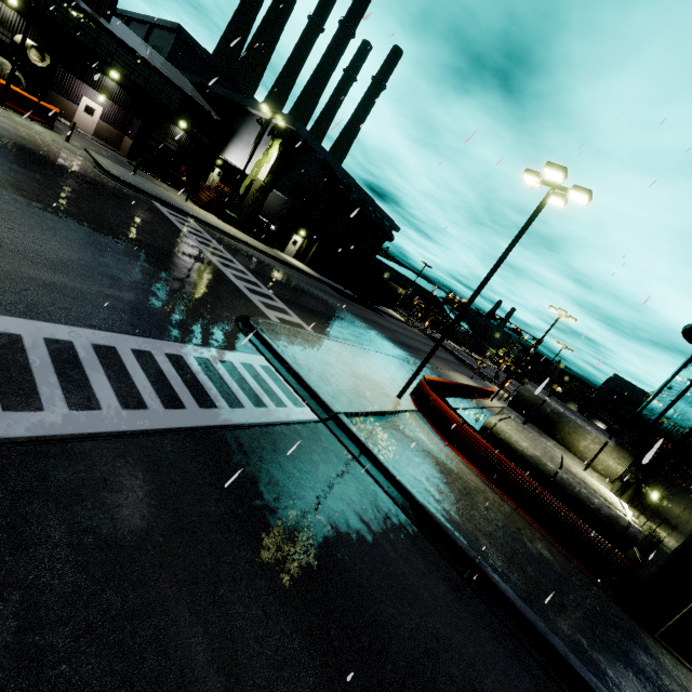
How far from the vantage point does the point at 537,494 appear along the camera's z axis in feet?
36.9

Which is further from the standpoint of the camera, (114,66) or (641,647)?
(114,66)

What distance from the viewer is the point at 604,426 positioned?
250 ft

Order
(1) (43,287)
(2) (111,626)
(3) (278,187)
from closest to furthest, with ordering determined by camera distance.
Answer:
(2) (111,626) < (1) (43,287) < (3) (278,187)

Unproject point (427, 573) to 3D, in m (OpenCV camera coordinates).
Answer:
(1.51, 4.21, 6.40)

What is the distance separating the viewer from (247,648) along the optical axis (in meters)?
3.67

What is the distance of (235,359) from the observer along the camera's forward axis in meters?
9.39

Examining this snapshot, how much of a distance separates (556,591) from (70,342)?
40.8 ft

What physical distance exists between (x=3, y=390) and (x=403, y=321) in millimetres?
53444

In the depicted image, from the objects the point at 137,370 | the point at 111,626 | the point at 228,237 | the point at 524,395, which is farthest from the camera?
the point at 228,237

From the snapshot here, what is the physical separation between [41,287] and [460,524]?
1121cm

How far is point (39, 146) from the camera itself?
55.8 feet

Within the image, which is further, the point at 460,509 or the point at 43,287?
the point at 460,509

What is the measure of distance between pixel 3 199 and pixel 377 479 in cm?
1260

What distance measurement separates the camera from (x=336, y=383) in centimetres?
1166

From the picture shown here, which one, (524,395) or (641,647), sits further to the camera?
(524,395)

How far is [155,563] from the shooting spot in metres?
3.86

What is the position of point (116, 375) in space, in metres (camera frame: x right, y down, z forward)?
(-4.06, 0.53, 6.11)

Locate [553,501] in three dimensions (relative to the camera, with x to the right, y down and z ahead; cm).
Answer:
(706, 529, 1179)

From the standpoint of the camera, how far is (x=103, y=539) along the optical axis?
3770mm

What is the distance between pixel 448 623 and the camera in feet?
18.5

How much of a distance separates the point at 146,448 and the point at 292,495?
250cm

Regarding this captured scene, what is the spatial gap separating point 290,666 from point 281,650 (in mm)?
173
